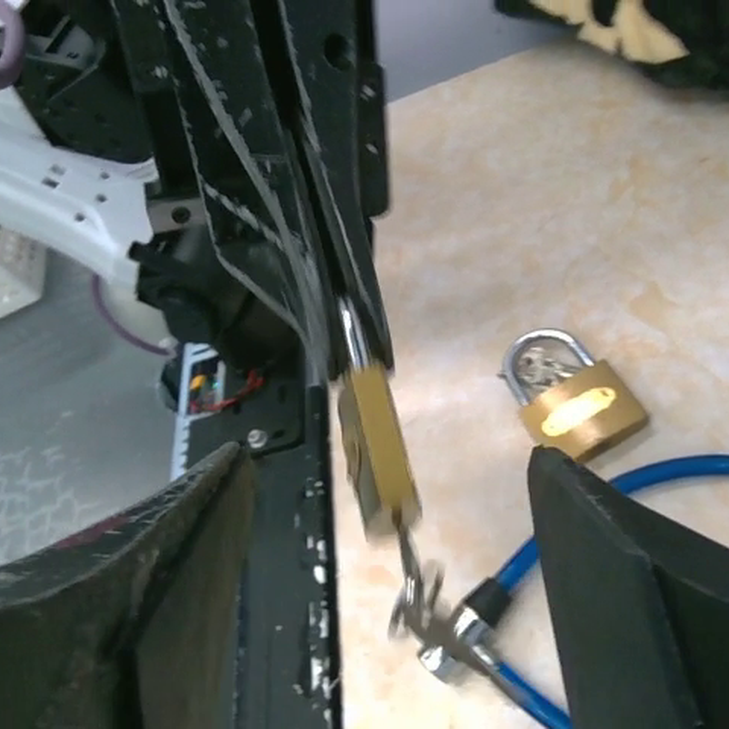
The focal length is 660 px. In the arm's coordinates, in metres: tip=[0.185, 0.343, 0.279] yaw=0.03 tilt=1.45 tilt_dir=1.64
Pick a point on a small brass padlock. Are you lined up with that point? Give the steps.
Small brass padlock: pixel (582, 409)
Going straight down, the gripper lands at: (397, 459)
Offset right in the image ≈ 0.037 m
Offset up in the image ≈ 0.137 m
Image right, in the arm's axes = (cos(yaw), sin(yaw)) = (cos(0.03), sin(0.03)) = (1.000, 0.030)
Image up, in the arm's axes = (-sin(yaw), cos(yaw)) = (-0.030, 1.000)
Move = offset right * image right + offset up * image up = 0.037 * (1.000, 0.030) + 0.137 * (-0.030, 1.000) = (0.033, 0.138) m
Goal = tip + move = (0.185, 0.343) + (0.033, 0.138) = (0.218, 0.481) m
Length of the move = sqrt(0.033^2 + 0.138^2) = 0.142 m
Lined up (within 0.02 m)? 0.142 >= 0.02, so no
